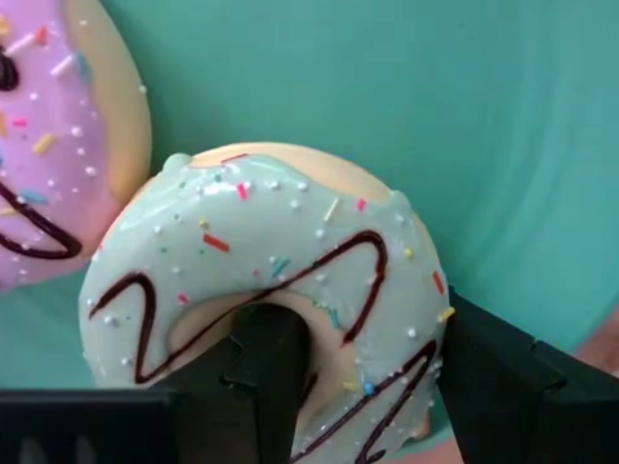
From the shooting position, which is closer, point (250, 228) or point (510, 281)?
point (250, 228)

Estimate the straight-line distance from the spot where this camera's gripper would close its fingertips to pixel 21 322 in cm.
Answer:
9.9

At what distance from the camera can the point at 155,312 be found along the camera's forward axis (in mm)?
83

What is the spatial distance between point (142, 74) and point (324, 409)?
87 mm

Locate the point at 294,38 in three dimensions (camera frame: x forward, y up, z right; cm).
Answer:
(9.3, 4.3, -0.3)

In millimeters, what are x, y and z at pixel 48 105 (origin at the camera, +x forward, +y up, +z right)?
(78, 23, -47)

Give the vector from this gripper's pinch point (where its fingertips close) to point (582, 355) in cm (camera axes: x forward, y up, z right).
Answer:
(1.6, -1.8, 6.8)

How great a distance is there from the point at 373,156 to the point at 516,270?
0.044 metres

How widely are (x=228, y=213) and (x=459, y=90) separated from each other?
0.057m

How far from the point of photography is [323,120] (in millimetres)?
99

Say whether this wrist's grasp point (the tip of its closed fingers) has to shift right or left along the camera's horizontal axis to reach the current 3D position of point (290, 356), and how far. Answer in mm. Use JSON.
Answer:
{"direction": "left", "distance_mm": 21}

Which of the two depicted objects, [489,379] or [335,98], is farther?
[335,98]

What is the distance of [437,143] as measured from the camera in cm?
9.6

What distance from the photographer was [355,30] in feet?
0.297

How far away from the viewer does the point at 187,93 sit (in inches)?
4.00

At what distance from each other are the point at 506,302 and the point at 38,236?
10.7cm

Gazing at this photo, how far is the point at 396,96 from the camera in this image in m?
0.094

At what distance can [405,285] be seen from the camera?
79 millimetres

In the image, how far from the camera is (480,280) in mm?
103

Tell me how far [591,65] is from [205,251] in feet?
0.271

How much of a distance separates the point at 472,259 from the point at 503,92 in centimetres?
4.1

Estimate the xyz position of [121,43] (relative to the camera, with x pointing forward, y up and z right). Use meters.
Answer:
(0.089, 0.039, -0.039)

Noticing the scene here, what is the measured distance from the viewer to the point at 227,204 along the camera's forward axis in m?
0.076
